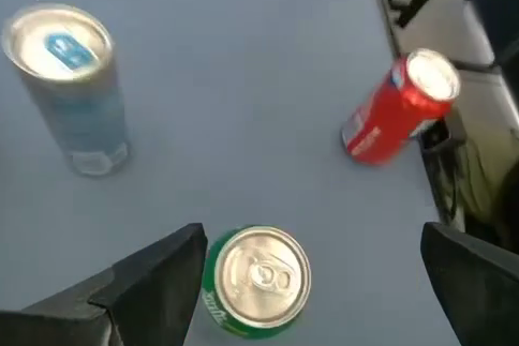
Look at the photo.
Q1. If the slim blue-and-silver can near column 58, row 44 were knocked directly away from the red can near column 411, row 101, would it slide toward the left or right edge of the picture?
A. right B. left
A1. B

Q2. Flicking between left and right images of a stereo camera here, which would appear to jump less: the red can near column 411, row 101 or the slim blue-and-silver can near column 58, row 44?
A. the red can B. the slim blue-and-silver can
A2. A

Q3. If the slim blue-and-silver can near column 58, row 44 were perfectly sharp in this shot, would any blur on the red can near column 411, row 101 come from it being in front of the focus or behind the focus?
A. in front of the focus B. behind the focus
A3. B

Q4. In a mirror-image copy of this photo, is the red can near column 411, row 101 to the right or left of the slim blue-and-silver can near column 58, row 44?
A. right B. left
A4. B

